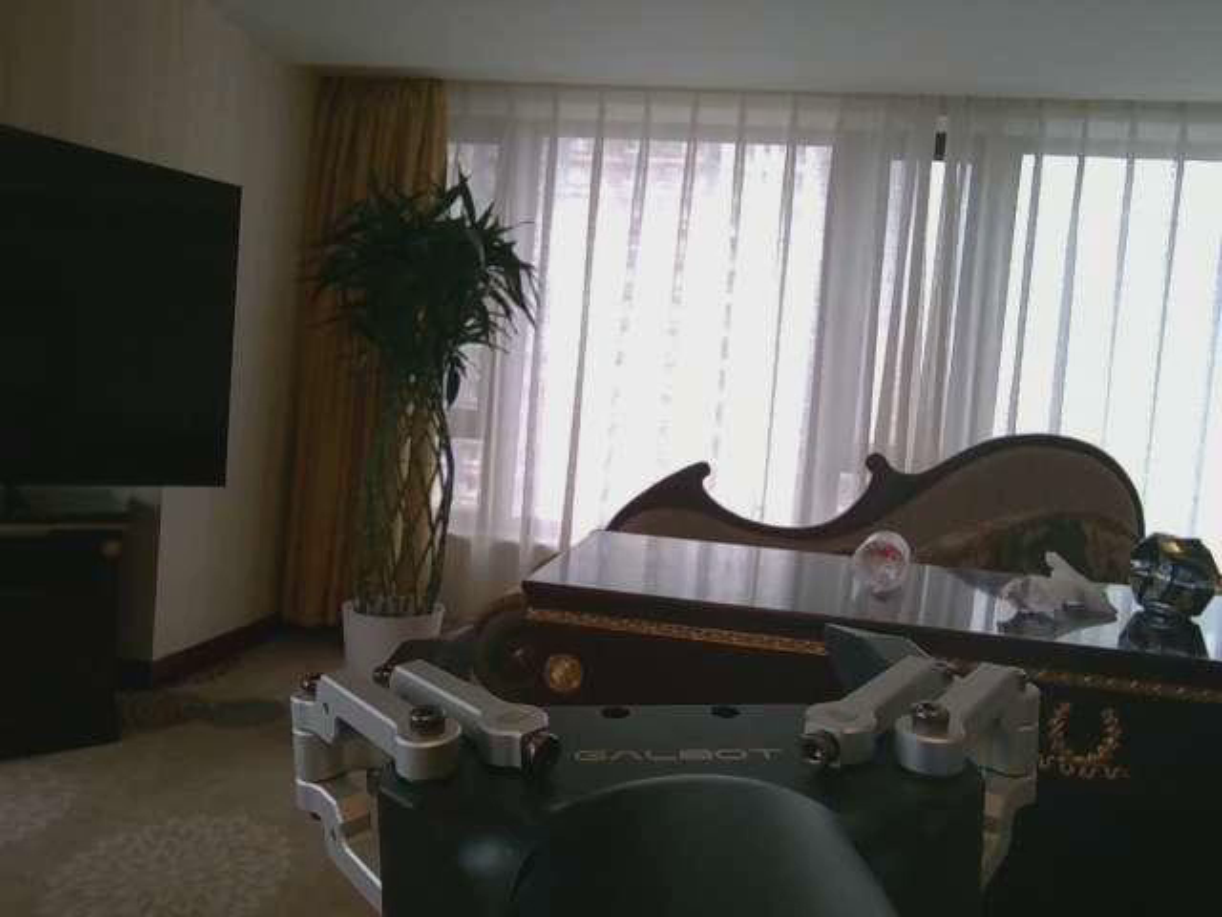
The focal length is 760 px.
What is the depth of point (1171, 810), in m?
0.737
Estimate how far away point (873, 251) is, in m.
2.845
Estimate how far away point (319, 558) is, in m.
2.970
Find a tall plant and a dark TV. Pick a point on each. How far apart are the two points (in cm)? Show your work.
Tall plant: at (426, 276), depth ≈ 223.7 cm
Dark TV: at (117, 247), depth ≈ 203.8 cm
Difference across the image ≈ 80.0 cm
Depth difference = 223.7 - 203.8 = 19.9 cm
Distance = √(difference across the image² + depth difference²) = √(80.0² + 19.9²) = 82.4 cm
